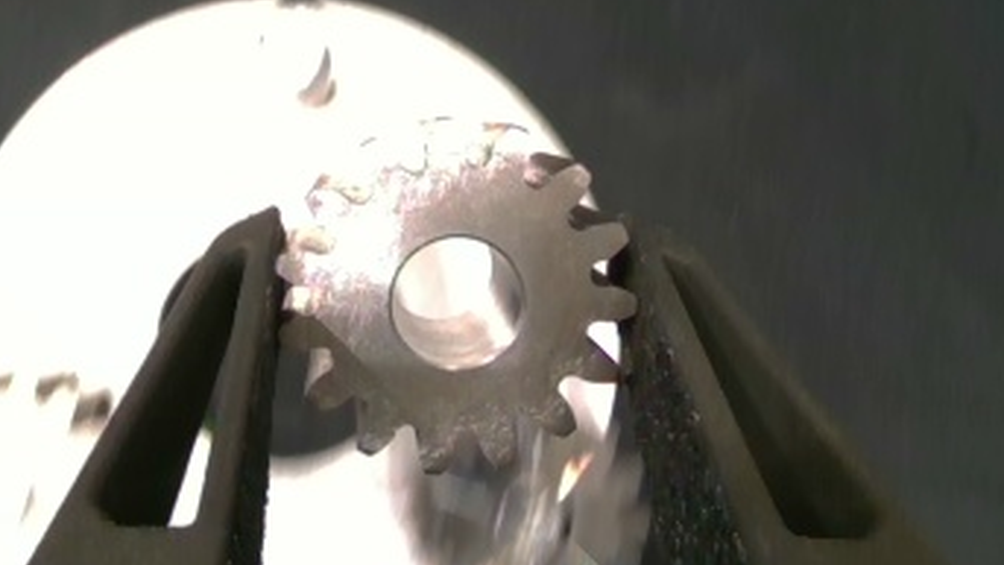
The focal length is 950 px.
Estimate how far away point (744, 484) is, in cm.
8.3
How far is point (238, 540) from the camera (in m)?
0.080
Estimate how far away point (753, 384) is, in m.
0.095
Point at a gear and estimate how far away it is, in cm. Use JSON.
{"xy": [440, 367], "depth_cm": 10.8}
